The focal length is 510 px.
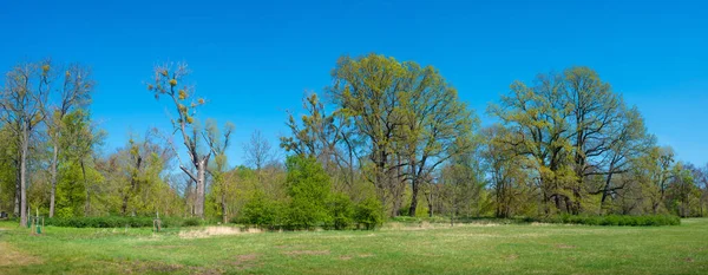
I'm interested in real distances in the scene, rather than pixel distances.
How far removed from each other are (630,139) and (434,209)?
35.0m

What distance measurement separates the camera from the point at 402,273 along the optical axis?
1395 centimetres

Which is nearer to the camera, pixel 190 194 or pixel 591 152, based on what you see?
pixel 591 152

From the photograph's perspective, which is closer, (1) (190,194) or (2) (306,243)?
(2) (306,243)

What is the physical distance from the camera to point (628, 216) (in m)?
41.2

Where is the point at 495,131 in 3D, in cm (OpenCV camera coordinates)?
(1537, -64, 5572)

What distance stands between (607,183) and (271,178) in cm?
3260

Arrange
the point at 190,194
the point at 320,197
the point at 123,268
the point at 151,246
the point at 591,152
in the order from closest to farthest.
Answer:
the point at 123,268 → the point at 151,246 → the point at 320,197 → the point at 591,152 → the point at 190,194

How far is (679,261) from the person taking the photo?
607 inches

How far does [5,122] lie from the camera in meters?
41.2

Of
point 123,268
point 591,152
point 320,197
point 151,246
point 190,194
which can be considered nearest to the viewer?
point 123,268

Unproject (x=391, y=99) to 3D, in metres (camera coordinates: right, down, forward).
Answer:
(3.49, -3.55, 48.03)

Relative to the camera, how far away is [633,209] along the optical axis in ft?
169

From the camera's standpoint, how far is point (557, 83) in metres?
48.9

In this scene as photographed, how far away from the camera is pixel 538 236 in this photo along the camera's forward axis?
27.1m

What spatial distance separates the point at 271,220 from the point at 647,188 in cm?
3428

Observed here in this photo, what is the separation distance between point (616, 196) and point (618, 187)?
11.1ft

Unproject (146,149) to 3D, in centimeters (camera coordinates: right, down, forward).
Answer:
(-2141, 122, 5284)

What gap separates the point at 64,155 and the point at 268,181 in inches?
735

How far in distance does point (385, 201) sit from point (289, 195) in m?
9.50

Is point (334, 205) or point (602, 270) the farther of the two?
point (334, 205)

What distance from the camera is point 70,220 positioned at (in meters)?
36.7

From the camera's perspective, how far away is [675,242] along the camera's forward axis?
22.1 metres
